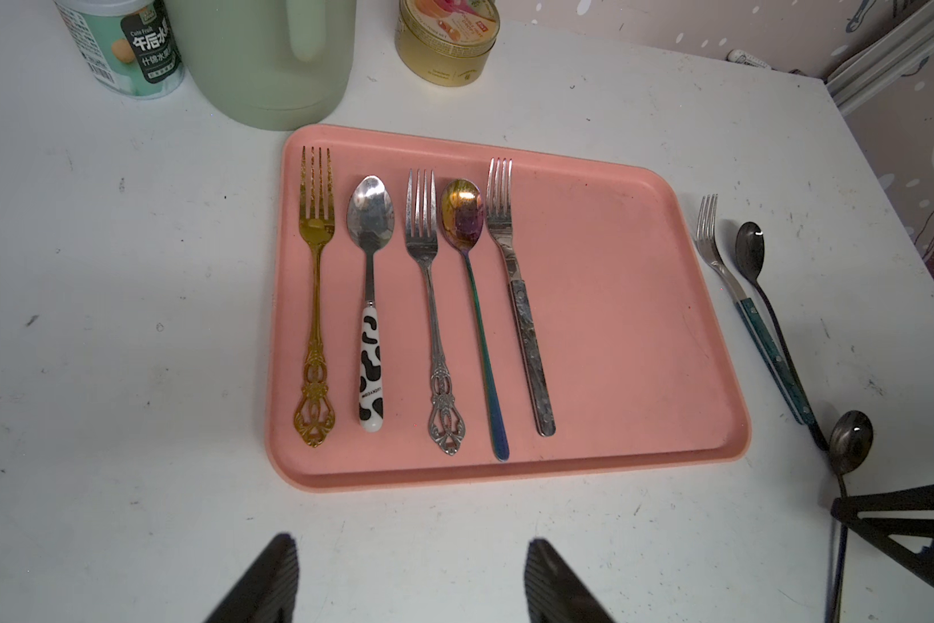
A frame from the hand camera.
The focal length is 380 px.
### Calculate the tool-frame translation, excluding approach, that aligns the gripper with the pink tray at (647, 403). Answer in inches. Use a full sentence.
The alignment correction needed for the pink tray at (647, 403) in the tool frame is 7.5 in to the right and 4.0 in down.

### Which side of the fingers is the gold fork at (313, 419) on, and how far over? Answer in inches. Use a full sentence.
The arm's lateral step to align the jaws with the gold fork at (313, 419) is 2.6 in to the left.

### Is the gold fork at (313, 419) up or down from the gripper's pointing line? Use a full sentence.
In the gripper frame, the vertical direction toward the gold fork at (313, 419) is down.

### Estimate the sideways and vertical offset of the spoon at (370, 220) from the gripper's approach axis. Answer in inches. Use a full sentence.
In the end effector's frame, pointing the fingers straight at the spoon at (370, 220) calls for a shift of 1.4 in to the left and 1.1 in up.

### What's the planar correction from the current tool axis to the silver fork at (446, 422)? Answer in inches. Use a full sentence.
To center the silver fork at (446, 422) on the tool axis, the gripper moves 0.9 in to the right and 3.4 in down.

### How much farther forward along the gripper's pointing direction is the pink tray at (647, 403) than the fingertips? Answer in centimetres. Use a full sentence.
Only counting the approach direction, the pink tray at (647, 403) is forward of the fingertip plane by 19.5 cm.

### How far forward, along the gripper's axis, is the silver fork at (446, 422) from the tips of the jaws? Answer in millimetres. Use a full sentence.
The approach-axis offset between the TCP and the silver fork at (446, 422) is 154 mm.

